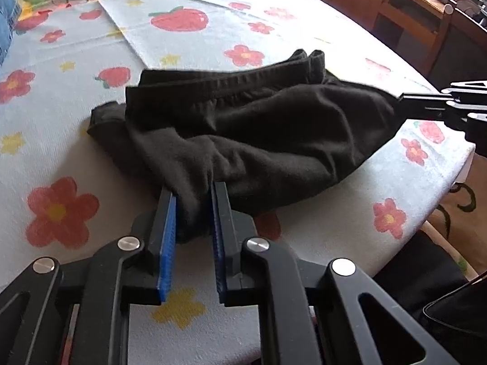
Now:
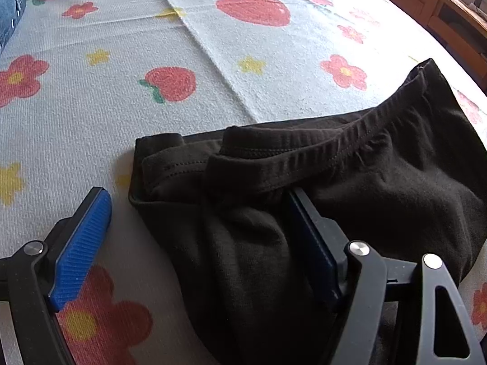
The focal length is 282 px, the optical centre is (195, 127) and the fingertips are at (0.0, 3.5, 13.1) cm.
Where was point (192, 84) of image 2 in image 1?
[128, 75]
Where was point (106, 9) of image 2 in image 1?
[71, 33]
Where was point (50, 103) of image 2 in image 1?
[37, 96]
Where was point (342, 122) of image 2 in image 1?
[221, 74]
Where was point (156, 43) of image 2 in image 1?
[106, 53]
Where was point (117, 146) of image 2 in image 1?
[81, 115]
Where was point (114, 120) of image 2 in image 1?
[79, 101]
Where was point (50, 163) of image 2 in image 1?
[40, 128]
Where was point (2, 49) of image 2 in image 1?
[1, 67]
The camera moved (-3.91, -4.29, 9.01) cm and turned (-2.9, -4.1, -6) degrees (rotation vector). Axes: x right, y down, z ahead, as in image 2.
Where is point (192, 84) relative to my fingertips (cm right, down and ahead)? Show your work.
Match in image 1: (128, 75)
Lens distortion: too large to triangulate
Estimated depth ~ 18.3 cm
Right of the camera = (x - centre x) * depth / focal length = (192 - 195) * 18.3 / 282 = -0.2 cm
Down from the camera = (y - centre y) * depth / focal length = (84 - 127) * 18.3 / 282 = -2.8 cm
From the fingertips = (right, down, depth) - fingertips = (-0.2, -2.8, 18.3) - (0.0, 3.5, 13.1) = (-0.2, -6.3, 5.2) cm
Is that point where the fingertips would close? no
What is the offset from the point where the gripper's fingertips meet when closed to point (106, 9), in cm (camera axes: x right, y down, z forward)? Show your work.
Match in image 1: (71, 33)
Lens distortion: too large to triangulate
Estimated depth ~ 24.8 cm
Right of the camera ~ -8.7 cm
Down from the camera ~ -11.6 cm
From the fingertips = (right, down, depth) - fingertips = (-8.7, -11.6, 24.8) - (0.0, 3.5, 13.1) = (-8.7, -15.1, 11.7) cm
Is that point where the fingertips would close? no
